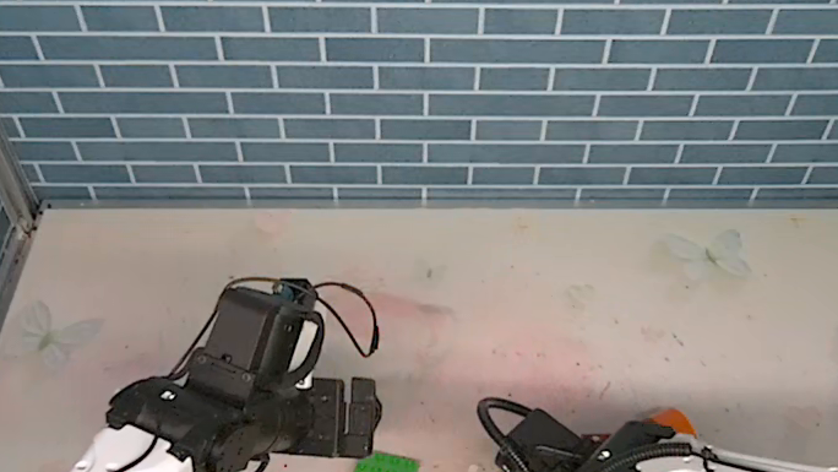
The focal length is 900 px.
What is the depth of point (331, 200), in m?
1.272
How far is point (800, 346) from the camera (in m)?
1.097
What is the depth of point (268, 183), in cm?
124.8
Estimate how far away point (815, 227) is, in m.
1.227
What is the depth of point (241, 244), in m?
1.210
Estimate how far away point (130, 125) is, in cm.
117.2
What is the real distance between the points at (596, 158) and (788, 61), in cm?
26.3
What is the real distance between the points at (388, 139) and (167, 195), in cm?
33.3
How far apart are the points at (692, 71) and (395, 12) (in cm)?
37.3
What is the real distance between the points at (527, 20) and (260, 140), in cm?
38.5
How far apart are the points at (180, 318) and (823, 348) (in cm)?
78.6
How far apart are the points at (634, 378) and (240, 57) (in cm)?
60.7
